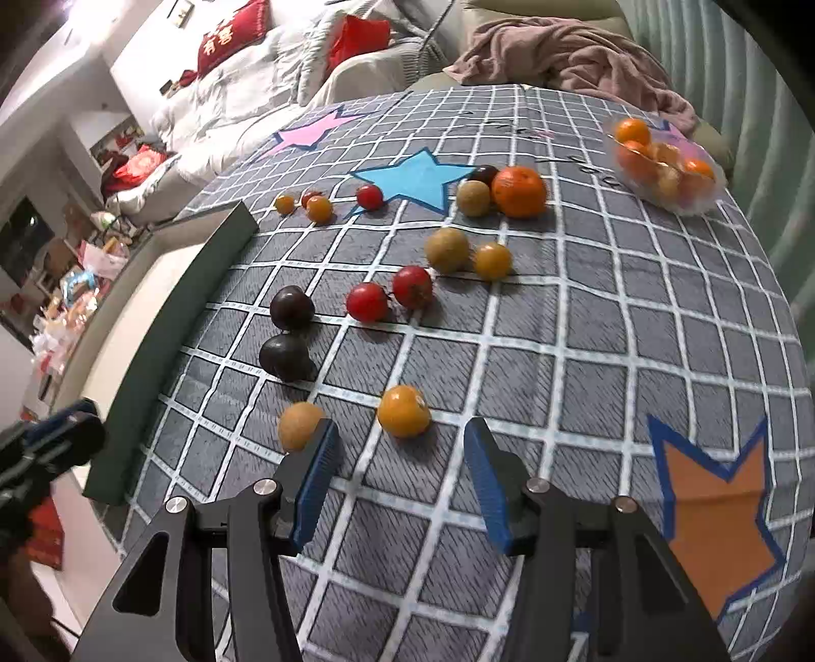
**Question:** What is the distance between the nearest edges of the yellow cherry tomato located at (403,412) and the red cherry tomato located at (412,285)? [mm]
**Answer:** 50 millimeters.

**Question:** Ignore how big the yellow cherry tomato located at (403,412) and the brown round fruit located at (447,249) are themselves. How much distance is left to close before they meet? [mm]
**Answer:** 75 millimeters.

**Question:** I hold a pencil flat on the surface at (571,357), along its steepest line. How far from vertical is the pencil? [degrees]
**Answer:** 90°.

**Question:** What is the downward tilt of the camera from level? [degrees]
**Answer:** 54°.

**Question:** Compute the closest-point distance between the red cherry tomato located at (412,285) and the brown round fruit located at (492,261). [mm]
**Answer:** 27 millimeters.

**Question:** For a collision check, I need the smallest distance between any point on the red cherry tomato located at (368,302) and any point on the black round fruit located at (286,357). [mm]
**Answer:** 29 millimeters.

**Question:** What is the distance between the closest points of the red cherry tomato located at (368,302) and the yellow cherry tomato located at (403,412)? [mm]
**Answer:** 48 millimeters.

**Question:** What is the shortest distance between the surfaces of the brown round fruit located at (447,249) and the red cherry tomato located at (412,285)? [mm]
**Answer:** 13 millimeters.

